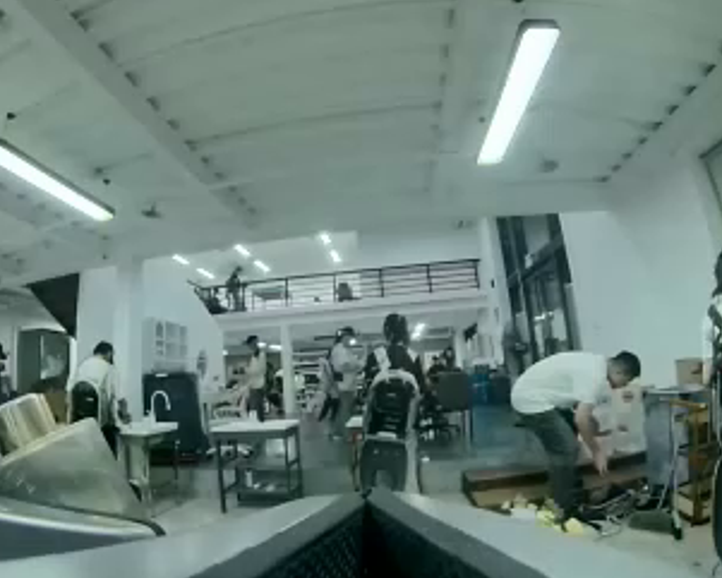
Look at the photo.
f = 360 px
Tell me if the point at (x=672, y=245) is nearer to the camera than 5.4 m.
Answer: yes
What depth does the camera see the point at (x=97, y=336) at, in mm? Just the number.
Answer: 3676
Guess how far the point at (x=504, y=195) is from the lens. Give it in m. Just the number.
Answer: 3.457
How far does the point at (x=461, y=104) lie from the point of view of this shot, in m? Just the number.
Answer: 2.215
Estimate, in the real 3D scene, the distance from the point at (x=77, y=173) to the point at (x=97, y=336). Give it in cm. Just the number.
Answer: 206.5
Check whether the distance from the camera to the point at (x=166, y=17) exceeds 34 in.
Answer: yes
